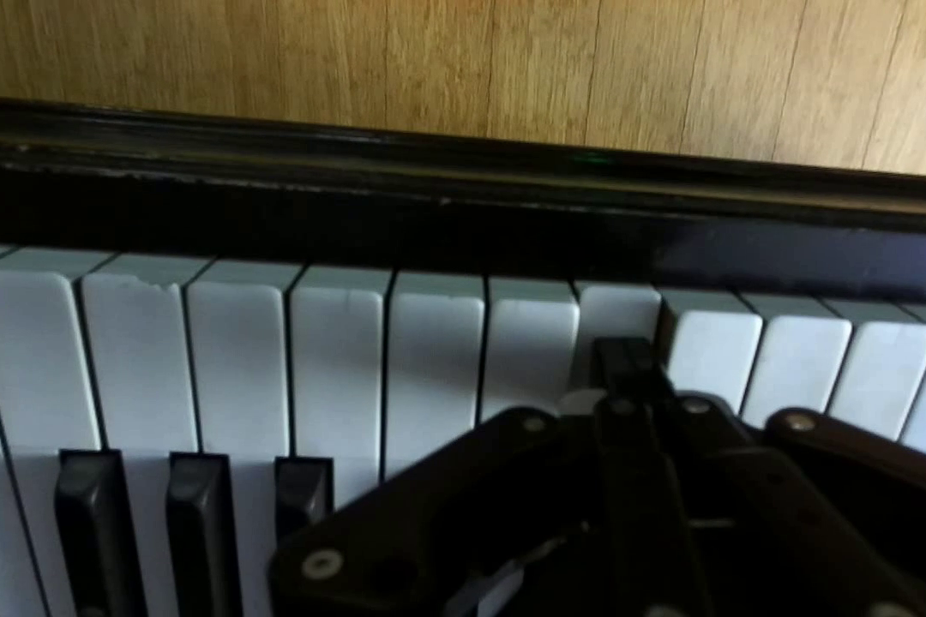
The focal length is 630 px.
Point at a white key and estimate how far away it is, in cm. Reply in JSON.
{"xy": [337, 298], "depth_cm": 14.9}
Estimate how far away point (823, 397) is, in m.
0.168
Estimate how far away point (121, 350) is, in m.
0.150
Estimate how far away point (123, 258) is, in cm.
15.7
